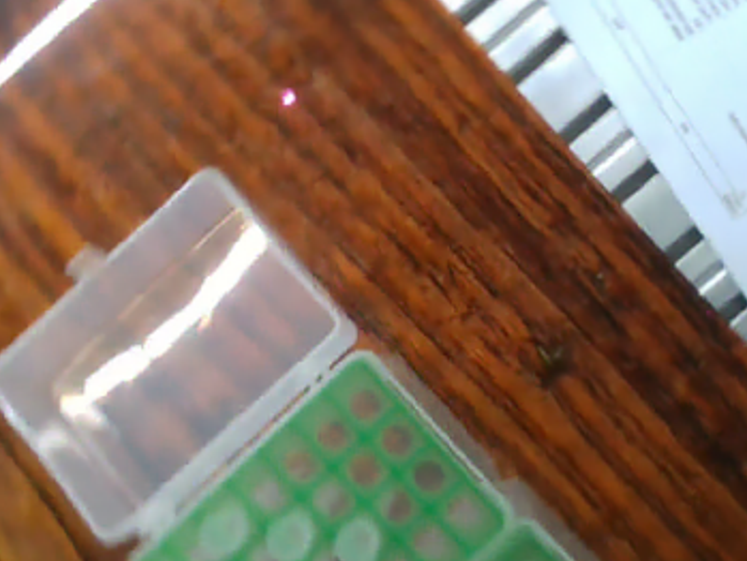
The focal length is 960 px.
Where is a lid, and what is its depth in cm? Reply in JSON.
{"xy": [189, 339], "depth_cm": 45.6}
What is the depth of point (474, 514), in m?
0.32
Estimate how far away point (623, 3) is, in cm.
44.4
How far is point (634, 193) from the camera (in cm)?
44.6
